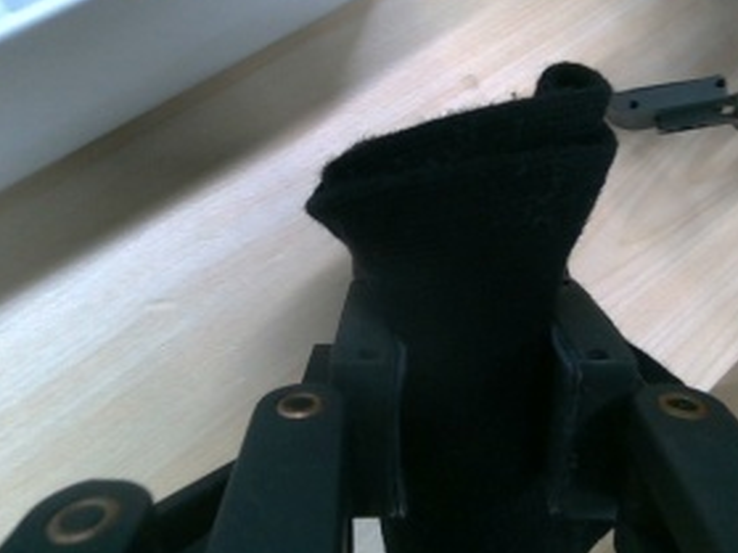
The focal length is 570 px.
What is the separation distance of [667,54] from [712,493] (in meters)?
0.22

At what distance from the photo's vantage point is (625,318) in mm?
209

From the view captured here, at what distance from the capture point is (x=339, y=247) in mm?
182

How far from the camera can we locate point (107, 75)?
0.13 metres

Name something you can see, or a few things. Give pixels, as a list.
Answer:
- sock [474,212]

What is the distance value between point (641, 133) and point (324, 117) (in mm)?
125

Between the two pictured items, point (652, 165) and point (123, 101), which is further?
point (652, 165)

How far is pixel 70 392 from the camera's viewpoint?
0.16 meters

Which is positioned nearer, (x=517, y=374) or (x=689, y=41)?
(x=517, y=374)

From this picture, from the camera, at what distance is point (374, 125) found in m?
0.19

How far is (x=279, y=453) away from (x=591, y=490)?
0.04 m

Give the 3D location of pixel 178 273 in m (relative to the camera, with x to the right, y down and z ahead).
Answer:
(-0.055, -0.001, 0.169)

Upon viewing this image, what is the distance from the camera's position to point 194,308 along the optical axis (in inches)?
6.68

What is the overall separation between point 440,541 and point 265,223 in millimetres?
112

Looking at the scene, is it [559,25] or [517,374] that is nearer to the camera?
[517,374]

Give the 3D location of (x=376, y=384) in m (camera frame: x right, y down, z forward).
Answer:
(0.001, 0.014, 0.077)

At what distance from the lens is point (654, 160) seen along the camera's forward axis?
0.713 ft

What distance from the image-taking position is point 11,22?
0.295ft
